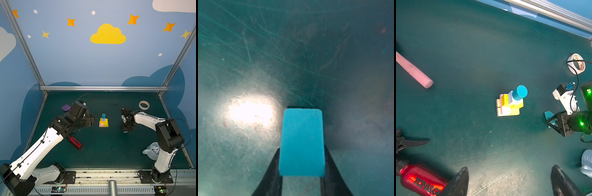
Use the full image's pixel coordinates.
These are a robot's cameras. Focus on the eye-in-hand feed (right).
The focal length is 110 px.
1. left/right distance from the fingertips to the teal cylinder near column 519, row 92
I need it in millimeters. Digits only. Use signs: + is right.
27
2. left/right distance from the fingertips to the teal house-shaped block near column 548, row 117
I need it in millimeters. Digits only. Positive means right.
153
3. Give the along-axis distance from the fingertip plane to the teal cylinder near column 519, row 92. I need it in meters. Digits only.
0.193
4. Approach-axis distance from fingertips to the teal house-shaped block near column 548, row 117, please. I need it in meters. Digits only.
0.303
